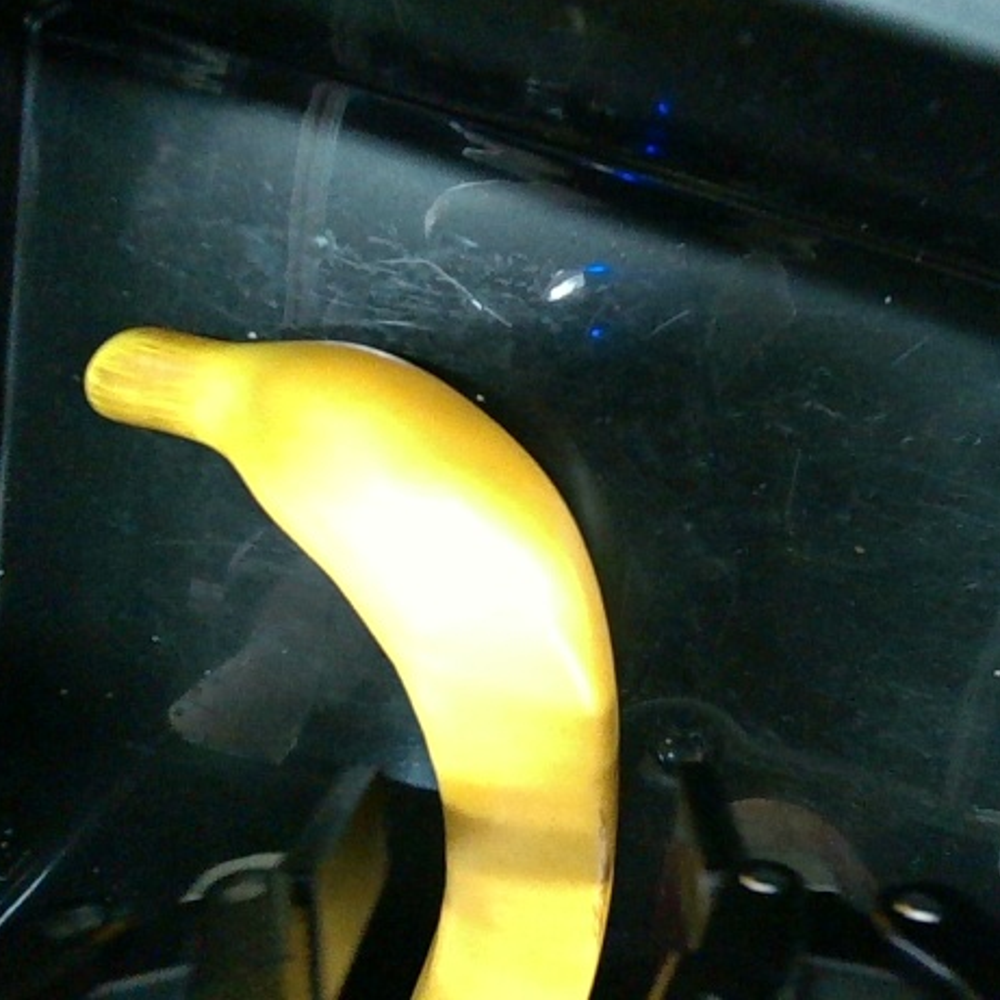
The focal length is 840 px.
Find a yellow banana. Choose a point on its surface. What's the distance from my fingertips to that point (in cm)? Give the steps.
Where the fingertips would meet: at (531, 806), depth ~ 16.4 cm
Yellow banana: at (430, 517), depth ~ 13.5 cm
Ahead = object depth - fingertip depth = 13.5 - 16.4 = -2.9 cm
Right of the fingertips ~ -1.4 cm
Down from the fingertips ~ -5.8 cm
Total distance = sqrt(ahead**2 + right**2 + down**2) = sqrt((-2.9)**2 + (-1.4)**2 + (-5.8)**2) = 6.6 cm
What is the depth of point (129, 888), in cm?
20.1
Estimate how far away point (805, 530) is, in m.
0.165
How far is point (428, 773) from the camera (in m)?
0.187
